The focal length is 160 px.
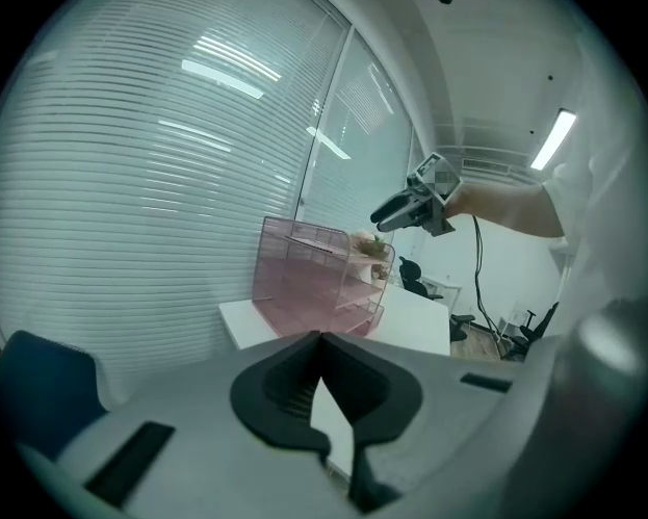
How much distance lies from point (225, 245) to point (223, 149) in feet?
0.907

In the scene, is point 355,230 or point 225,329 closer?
point 225,329

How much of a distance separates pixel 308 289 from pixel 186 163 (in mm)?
435

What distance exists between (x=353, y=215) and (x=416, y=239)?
205.7cm

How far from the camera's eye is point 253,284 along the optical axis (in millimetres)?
507

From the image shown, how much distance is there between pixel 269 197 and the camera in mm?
477

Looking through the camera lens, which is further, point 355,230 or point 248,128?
point 355,230

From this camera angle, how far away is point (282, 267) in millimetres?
371

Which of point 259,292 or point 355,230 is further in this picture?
point 355,230

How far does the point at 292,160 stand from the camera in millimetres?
492

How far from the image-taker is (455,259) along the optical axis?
2756 mm

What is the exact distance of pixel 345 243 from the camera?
0.823 feet

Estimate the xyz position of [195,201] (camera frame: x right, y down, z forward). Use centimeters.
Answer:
(-33.4, -15.1, 32.4)

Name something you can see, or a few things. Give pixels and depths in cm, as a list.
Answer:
- organizer (310, 280): 30.3 cm

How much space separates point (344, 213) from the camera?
77.2cm

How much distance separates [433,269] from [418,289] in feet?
7.634

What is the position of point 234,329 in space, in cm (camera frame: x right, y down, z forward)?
(-22.7, 17.9, 34.9)

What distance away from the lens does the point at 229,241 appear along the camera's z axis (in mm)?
421
